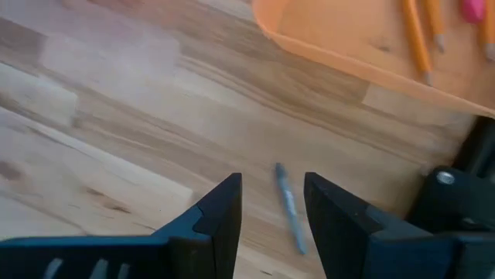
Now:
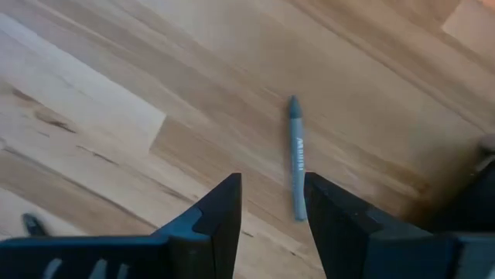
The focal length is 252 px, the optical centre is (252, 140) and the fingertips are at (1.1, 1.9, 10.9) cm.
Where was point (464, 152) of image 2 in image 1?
[411, 181]
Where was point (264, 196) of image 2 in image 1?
[270, 238]
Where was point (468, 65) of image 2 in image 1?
[390, 122]
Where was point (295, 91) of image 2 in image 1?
[278, 160]
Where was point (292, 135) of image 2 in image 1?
[282, 189]
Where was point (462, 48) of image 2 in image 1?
[382, 113]
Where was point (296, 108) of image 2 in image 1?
[281, 171]
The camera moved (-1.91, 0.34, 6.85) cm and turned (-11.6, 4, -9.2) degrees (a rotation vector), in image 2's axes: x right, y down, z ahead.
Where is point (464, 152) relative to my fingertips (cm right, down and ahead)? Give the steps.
In image 1: (411, 181)
Lens distortion: small
Corrected for the turn = (411, 181) rotated by (11.6, -4, 9.2) degrees = (380, 151)
Disparity in x = 380 − 464 = -84 px
Pixels from centre = 380 − 252 = 128 px
Depth = (focal length × move right − pixels from centre × move ahead) ÷ disparity = (252 × (-1.91) − 128 × 6.85) ÷ (-84) = (-481.32 − 876.8) ÷ (-84) = -1358.12 ÷ (-84) = 16.2 cm
Right of the camera ≈ 13.8 cm
Down from the camera ≈ 0.8 cm
From the fingertips = (right, down, depth) − fingertips = (13.8, 0.8, 16.2) − (1.1, 1.9, 10.9) = (12.7, -1.1, 5.3) cm
Is that point where the fingertips would close? no
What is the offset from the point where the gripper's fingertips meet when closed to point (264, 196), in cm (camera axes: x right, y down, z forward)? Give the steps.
In image 1: (270, 238)
Lens distortion: small
Corrected for the turn = (270, 238) rotated by (11.6, -4, 9.2) degrees = (241, 183)
Disparity in x = 241 − 264 = -23 px
Pixels from centre = 241 − 252 = -11 px
Depth = (focal length × move right − pixels from centre × move ahead) ÷ disparity = (252 × (-1.91) − (-11) × 6.85) ÷ (-23) = (-481.32 − (-75.35)) ÷ (-23) = -405.97 ÷ (-23) = 17.7 cm
Right of the camera = (x − centre x) × depth ÷ focal length = (264 − 252) × 17.7 ÷ 252 = 0.8 cm
Down from the camera = (y − centre y) × depth ÷ focal length = (196 − 140) × 17.7 ÷ 252 = 3.9 cm
From the fingertips = (right, down, depth) − fingertips = (0.8, 3.9, 17.7) − (1.1, 1.9, 10.9) = (-0.3, 2.0, 6.8) cm
Is that point where the fingertips would close? no
